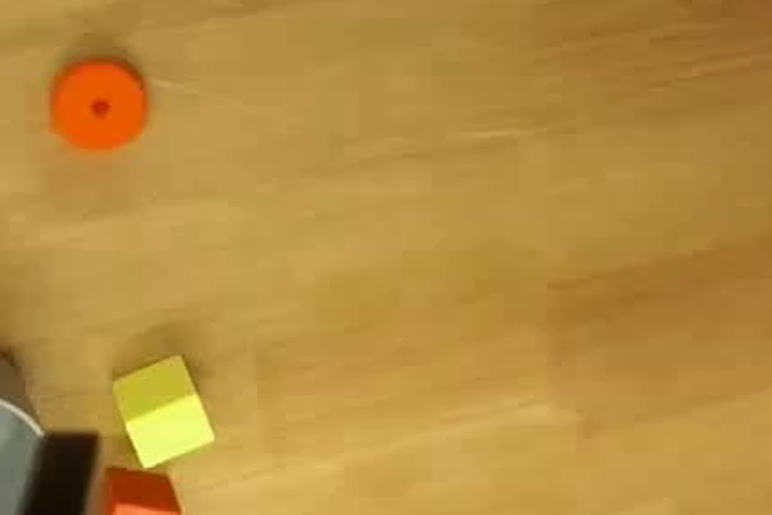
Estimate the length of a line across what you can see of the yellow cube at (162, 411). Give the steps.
True span ≈ 4.0 cm
Endpoints: (145, 369), (179, 454)
Span in the image = sqrt((179 - 145)^2 + (454 - 369)^2) = 92 px
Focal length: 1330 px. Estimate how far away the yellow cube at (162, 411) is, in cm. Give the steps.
Depth = focal length * true span / span in the image = 1330 * 4.0 / 92 = 57.8 cm
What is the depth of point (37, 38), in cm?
50.8
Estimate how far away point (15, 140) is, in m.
0.527
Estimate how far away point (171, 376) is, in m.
0.583
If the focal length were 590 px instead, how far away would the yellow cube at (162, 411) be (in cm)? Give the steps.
Depth = focal length * true span / span in the image = 590 * 4.0 / 92 = 25.7 cm
